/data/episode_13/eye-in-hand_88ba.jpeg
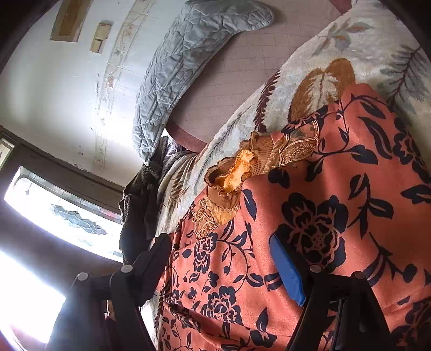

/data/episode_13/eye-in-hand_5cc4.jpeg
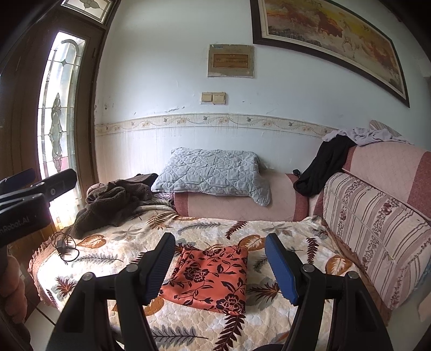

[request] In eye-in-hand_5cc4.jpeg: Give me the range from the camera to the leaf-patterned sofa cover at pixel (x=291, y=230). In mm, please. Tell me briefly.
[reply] Roughly 786 millimeters.
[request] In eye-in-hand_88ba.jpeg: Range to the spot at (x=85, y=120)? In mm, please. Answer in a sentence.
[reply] It's 759 millimeters away.
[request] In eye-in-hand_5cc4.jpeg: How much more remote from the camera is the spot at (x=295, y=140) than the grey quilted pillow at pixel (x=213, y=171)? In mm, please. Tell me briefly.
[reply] Around 175 millimeters, I think.
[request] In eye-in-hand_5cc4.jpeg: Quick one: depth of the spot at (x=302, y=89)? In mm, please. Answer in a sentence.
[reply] It's about 913 millimeters away.
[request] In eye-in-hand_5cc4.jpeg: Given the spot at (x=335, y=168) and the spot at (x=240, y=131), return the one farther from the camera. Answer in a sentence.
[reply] I think the spot at (x=240, y=131).
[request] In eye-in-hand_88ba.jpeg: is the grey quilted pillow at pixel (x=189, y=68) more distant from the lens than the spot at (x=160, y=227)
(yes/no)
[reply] no
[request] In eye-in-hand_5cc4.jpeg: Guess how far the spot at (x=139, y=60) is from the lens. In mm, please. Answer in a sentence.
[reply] Its depth is about 917 millimeters.
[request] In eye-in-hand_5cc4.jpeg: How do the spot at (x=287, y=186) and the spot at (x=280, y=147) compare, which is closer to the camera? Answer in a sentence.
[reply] The spot at (x=287, y=186) is closer.
